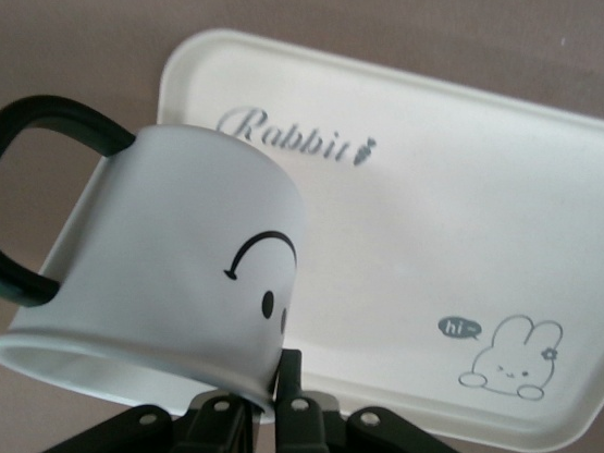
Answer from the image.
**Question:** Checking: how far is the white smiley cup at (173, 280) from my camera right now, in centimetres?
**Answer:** I'd estimate 12.2 cm.

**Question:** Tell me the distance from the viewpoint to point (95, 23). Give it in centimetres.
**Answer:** I'd estimate 21.7 cm.

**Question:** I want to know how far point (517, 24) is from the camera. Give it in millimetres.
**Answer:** Maybe 205 mm.

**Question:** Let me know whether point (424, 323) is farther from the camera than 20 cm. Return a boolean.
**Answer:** True

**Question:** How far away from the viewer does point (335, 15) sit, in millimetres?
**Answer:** Roughly 208 mm from the viewpoint.

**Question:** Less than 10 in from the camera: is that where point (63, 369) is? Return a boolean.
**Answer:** True

